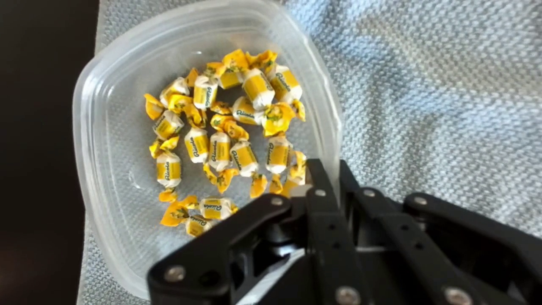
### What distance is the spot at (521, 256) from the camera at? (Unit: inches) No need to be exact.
4

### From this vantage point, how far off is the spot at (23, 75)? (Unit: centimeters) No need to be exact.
28

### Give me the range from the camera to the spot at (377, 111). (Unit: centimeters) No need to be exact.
21

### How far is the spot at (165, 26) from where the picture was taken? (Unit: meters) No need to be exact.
0.21

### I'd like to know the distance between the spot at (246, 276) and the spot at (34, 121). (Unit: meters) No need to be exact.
0.28

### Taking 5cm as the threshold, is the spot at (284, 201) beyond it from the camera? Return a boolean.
true

